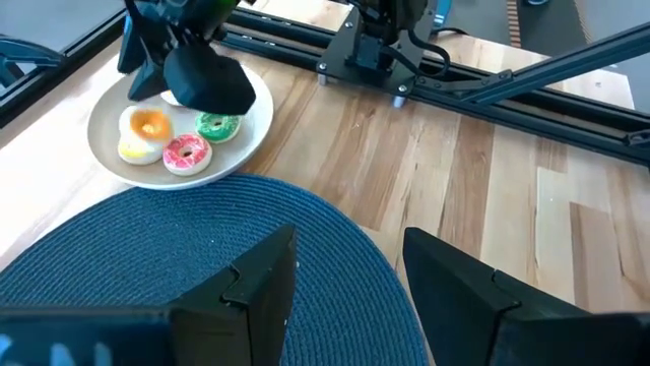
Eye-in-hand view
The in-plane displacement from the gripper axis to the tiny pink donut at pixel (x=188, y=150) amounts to 0.16 m to the left and 0.03 m down.
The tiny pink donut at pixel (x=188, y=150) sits 0.30 m from the gripper's fingertips.
